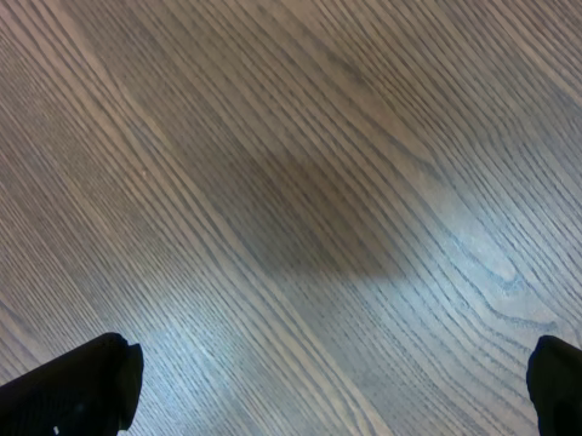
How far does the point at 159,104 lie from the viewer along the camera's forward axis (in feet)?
0.855

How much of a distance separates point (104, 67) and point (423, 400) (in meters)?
0.298

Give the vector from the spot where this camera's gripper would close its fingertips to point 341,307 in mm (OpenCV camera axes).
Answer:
(26, 23, 154)

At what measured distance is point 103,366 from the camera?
9.1 cm

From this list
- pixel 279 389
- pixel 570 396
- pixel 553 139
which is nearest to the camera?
pixel 570 396

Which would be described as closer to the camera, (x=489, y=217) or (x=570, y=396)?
(x=570, y=396)

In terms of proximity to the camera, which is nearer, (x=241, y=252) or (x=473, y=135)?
(x=473, y=135)

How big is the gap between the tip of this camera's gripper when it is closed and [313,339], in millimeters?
165

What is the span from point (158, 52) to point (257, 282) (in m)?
0.161

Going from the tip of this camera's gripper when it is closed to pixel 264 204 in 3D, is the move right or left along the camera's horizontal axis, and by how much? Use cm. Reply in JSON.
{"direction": "left", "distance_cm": 2.2}

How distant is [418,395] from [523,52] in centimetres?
21.8

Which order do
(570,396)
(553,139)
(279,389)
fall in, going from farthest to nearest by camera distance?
(279,389) > (553,139) > (570,396)

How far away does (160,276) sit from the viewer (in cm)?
26.9

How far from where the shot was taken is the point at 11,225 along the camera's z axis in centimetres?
28.6

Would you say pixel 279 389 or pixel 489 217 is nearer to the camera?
pixel 489 217

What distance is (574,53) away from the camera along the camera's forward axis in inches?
8.40

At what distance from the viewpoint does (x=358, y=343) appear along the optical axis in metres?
0.248

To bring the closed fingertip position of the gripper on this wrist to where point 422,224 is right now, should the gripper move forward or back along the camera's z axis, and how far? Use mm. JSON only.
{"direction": "forward", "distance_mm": 141}

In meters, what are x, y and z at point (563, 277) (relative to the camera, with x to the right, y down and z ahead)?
(0.163, 0.036, 0.223)

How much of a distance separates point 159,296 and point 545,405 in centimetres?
23.7

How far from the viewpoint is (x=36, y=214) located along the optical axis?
282 mm

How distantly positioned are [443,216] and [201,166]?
15.5cm

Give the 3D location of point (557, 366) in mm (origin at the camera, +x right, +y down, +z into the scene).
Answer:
(55, 31, 76)

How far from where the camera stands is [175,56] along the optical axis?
0.842ft

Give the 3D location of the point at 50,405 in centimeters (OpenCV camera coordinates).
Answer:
(-4.5, 3.5, 7.6)

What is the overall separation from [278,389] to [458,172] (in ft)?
0.592

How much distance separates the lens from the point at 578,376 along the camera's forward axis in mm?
70
